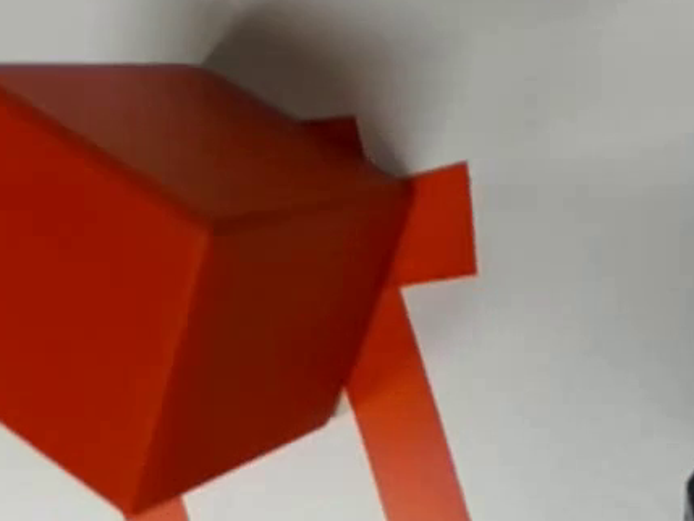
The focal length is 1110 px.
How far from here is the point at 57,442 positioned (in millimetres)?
173

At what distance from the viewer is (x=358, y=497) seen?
20.8 centimetres

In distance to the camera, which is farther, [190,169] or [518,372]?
[518,372]

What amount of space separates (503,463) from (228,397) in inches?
1.94

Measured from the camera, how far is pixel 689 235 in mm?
163

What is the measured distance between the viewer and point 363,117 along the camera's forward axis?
0.19 metres

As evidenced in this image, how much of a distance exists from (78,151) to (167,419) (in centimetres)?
3.8

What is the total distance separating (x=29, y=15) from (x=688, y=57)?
0.436 feet

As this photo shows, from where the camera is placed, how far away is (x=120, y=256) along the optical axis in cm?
15.8

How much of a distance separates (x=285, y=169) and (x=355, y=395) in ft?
0.16

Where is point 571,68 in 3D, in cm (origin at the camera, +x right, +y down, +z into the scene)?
(3.5, -3.0, 17.0)

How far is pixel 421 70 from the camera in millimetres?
186

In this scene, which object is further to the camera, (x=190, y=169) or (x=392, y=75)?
(x=392, y=75)

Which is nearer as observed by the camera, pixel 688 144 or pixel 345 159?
pixel 688 144

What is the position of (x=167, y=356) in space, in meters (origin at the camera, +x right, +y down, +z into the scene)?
(-0.024, 0.013, 0.157)

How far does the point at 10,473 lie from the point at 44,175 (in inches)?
4.75

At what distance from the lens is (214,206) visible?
154mm

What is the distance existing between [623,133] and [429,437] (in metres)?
0.07

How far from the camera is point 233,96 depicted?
0.667ft

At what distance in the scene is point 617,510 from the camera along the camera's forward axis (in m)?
0.18

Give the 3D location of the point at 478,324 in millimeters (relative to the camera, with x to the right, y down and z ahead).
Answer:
(22, 11, 187)
